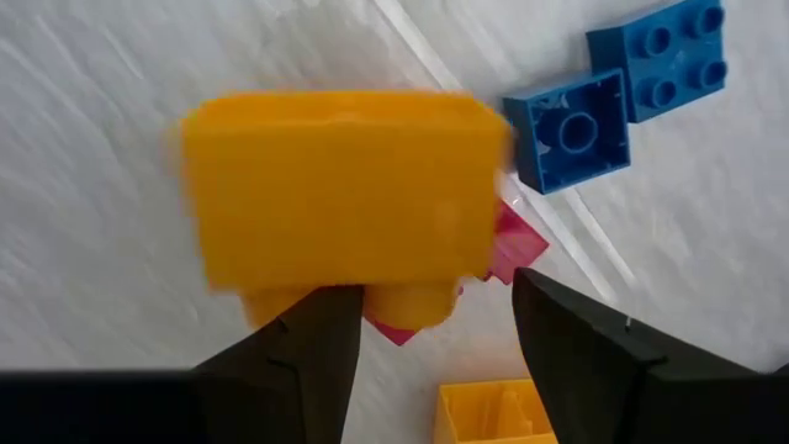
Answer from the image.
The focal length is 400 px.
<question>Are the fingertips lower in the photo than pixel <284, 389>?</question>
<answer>no</answer>
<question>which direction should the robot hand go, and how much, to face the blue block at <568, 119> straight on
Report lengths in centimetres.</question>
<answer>right: 4.5 centimetres / up: 4.1 centimetres</answer>
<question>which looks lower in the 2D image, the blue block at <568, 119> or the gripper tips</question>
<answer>the gripper tips</answer>
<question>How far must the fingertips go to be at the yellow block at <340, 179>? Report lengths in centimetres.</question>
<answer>~4.3 centimetres</answer>
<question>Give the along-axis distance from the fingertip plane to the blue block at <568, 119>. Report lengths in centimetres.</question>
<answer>~3.3 centimetres</answer>
